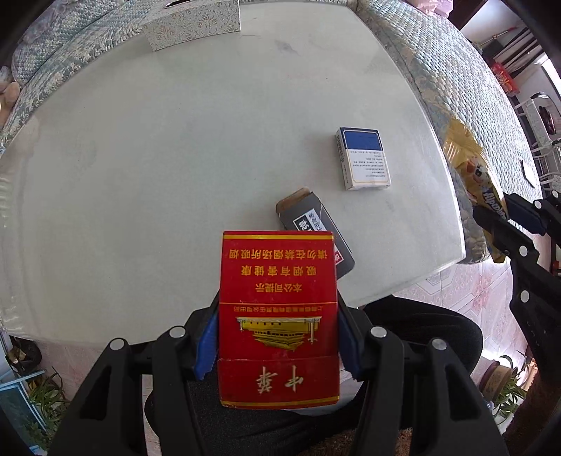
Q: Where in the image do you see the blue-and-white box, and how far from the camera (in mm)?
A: (364, 158), 249 millimeters
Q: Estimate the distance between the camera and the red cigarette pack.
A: about 90 millimeters
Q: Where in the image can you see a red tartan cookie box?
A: no red tartan cookie box in this image
